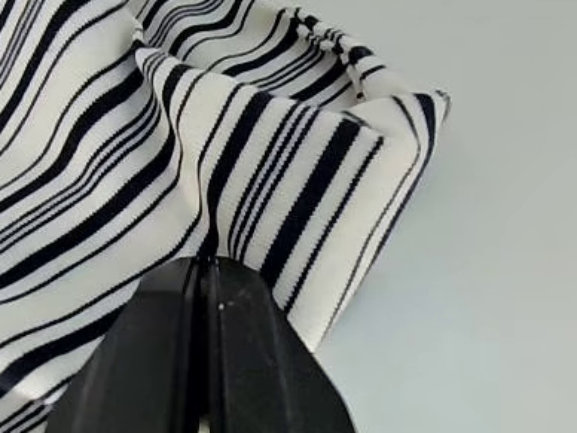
pixel <371, 155> camera depth: 9.3 centimeters
pinched striped cloth position in the image: <231, 179>
range to pixel <12, 162>: 11.6 centimeters
